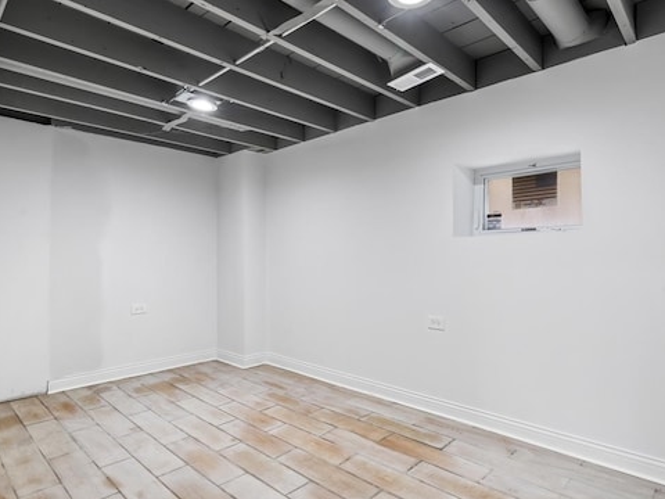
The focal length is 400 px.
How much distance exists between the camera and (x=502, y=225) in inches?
117

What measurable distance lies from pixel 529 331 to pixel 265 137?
3.32 m

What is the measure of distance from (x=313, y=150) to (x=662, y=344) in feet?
10.8

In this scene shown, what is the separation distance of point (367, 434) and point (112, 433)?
6.00 feet

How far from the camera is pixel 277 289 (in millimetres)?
4564

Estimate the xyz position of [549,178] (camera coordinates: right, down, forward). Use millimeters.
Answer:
(1517, -496, 2738)

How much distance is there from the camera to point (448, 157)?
10.1 ft

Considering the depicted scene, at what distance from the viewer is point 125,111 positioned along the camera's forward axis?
3.53 meters

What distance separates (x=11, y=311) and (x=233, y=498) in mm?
2898

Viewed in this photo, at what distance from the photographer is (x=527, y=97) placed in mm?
2673

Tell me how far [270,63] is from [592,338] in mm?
2750

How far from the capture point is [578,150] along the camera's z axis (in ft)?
8.13

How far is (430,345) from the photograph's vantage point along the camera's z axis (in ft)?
10.3

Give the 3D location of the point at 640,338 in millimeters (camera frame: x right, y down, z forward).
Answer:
(1757, 510, 2177)

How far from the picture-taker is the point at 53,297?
3.90 meters

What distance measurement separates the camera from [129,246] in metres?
4.38

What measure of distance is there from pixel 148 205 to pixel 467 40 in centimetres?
358

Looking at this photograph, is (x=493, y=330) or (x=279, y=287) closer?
(x=493, y=330)

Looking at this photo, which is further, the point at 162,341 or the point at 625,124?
the point at 162,341

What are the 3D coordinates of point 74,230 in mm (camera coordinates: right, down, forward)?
(-2525, -177, 4049)

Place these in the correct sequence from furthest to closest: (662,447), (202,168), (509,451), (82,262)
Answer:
1. (202,168)
2. (82,262)
3. (509,451)
4. (662,447)

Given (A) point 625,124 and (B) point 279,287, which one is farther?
(B) point 279,287

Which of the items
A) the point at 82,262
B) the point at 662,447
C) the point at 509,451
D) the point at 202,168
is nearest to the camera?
the point at 662,447
